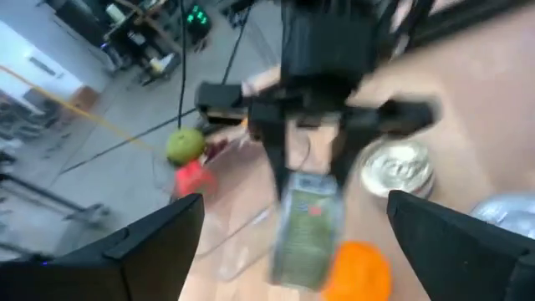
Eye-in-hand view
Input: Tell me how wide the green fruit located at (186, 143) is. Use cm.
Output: 7.4 centimetres
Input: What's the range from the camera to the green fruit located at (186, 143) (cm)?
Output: 54.3 centimetres
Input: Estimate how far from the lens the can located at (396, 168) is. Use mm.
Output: 323 millimetres
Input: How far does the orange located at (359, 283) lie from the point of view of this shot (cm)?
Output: 24.7 centimetres
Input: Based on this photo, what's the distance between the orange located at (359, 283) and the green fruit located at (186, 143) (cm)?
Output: 41.2 centimetres
